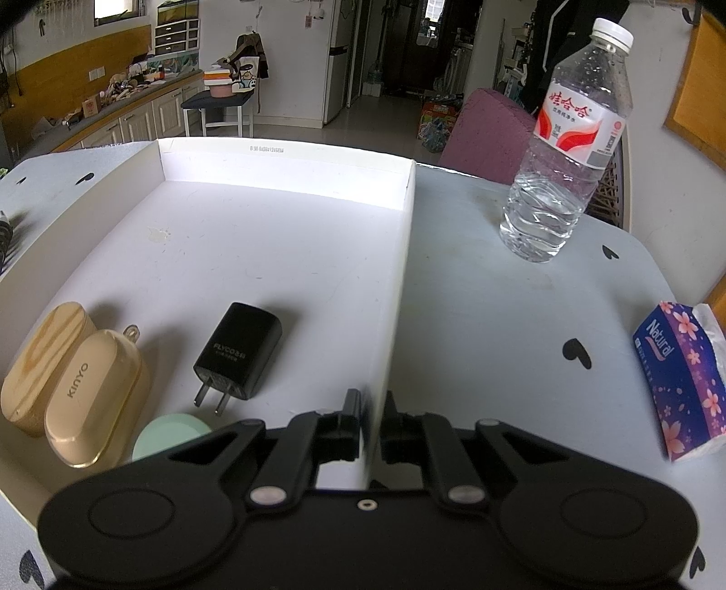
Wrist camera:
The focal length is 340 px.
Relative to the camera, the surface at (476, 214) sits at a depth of 316mm.
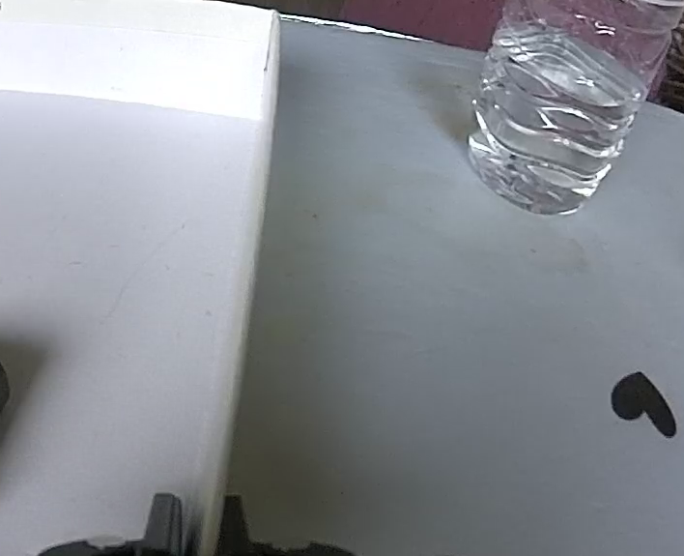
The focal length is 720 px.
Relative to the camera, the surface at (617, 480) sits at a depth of 209mm.
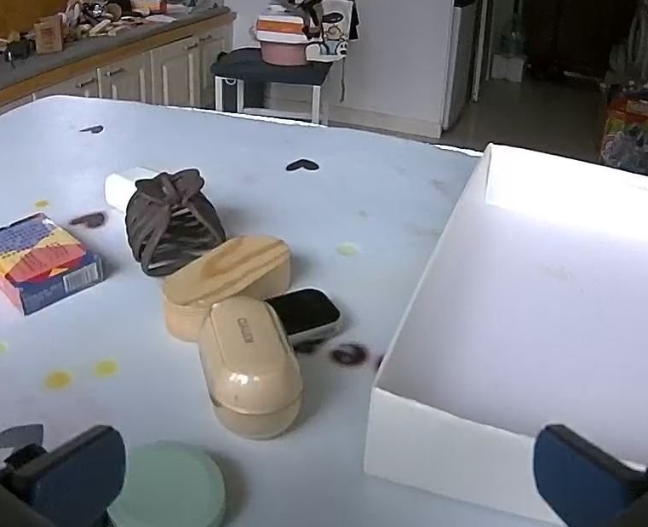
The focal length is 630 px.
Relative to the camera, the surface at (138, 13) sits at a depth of 2611mm.
